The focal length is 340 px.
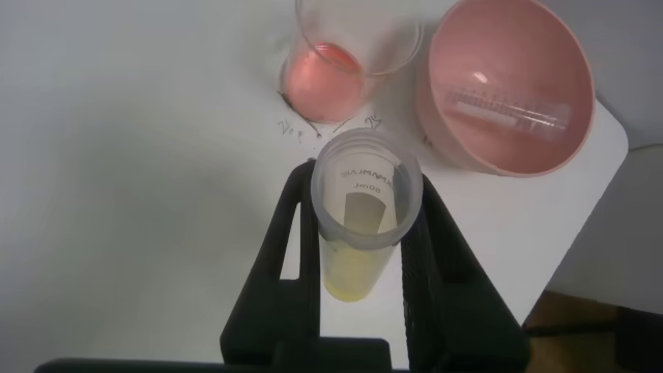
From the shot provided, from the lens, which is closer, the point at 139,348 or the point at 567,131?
the point at 139,348

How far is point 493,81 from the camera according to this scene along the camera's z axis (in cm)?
32.0

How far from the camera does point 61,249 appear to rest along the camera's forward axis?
0.240 metres

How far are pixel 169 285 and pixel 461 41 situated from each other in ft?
1.032

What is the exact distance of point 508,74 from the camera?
314 mm

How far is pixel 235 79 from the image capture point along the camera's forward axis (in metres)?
0.282

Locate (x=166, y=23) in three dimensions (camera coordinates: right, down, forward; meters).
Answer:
(-0.134, -0.138, 0.275)

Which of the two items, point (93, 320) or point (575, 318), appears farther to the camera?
point (575, 318)

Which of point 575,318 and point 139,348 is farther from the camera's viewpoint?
point 575,318

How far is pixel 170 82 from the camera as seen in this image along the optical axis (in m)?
0.270

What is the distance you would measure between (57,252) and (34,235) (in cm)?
1.9

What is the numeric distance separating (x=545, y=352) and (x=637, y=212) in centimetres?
87.9

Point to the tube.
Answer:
[362, 224]

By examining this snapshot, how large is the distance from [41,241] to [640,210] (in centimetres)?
65.9

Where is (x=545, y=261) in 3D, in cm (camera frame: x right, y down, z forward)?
(21.3, 7.0, 32.8)

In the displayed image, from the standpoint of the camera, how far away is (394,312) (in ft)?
0.947

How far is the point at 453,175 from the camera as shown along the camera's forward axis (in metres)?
0.316

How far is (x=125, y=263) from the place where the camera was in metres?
0.248
